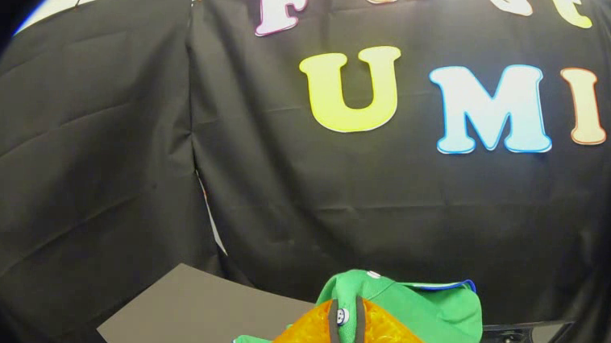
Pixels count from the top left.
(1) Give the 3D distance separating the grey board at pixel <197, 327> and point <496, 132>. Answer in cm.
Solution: 90.1 cm
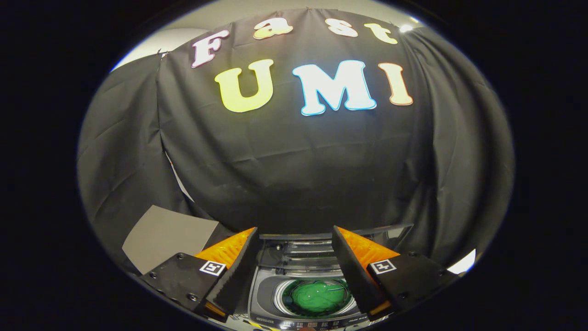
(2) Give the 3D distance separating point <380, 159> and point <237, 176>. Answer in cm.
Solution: 81.2 cm
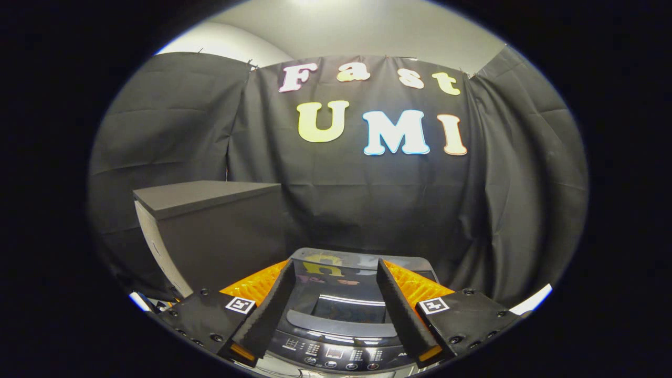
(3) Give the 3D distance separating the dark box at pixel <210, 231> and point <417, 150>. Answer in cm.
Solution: 94.9 cm
